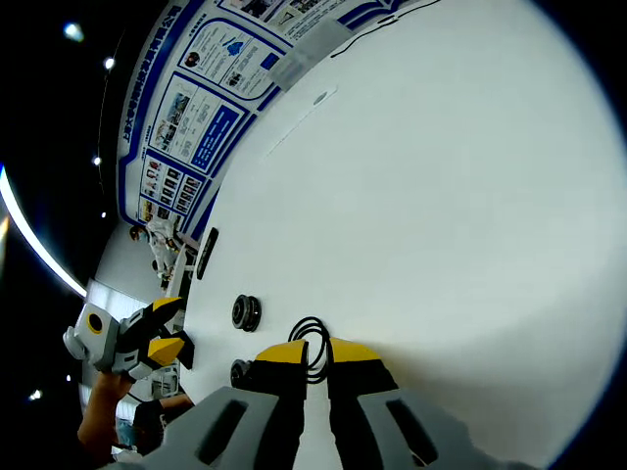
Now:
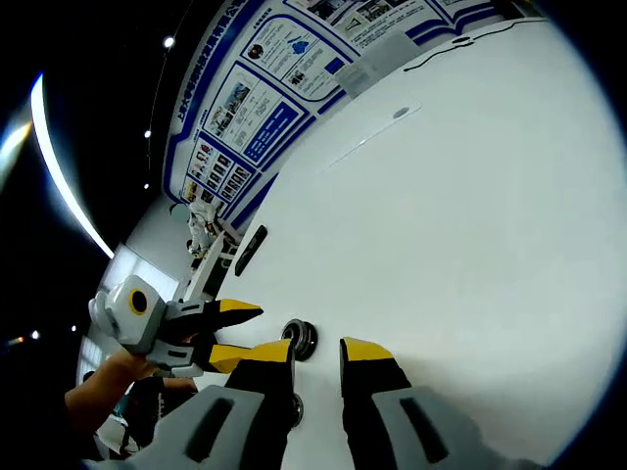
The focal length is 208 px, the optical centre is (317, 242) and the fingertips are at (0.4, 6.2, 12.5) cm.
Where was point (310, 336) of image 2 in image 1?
[253, 307]
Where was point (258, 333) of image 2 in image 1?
[220, 324]
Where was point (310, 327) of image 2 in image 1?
[253, 300]
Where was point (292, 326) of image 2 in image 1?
[239, 302]
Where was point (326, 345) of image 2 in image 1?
[267, 313]
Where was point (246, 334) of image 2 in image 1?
[210, 331]
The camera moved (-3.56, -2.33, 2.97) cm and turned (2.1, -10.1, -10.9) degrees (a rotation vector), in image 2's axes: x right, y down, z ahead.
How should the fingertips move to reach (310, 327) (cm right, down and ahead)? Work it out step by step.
In image 1: (253, 300)
Lens distortion: too large to triangulate
Estimated depth ≈ 19.6 cm
Right of the camera ≈ -0.7 cm
Down from the camera ≈ 8.5 cm
Offset = (right, down, depth) - fingertips = (-0.7, 8.5, 19.6) - (0.4, 6.2, 12.5) = (-1.1, 2.3, 7.1) cm
Between the fingers? no
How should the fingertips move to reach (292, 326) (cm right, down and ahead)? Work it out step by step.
In image 1: (239, 302)
Lens distortion: small
Corrected for the turn = (239, 302) rotated by (-2.1, 10.1, 10.9) degrees = (268, 295)
Shift in y = 295 - 326 = -31 px
Pixels from centre = 295 - 242 = 53 px
Depth = (focal length × move down - pixels from centre × move ahead) / shift = (208 × (-2.33) - 53 × 2.97) / (-31) = (-484.64 - 157.41) / (-31) = -642.05 / (-31) = 20.7 cm
Right of the camera ≈ -2.7 cm
Down from the camera ≈ 8.9 cm
Offset = (right, down, depth) - fingertips = (-2.7, 8.9, 20.7) - (0.4, 6.2, 12.5) = (-3.1, 2.7, 8.2) cm
Between the fingers? no
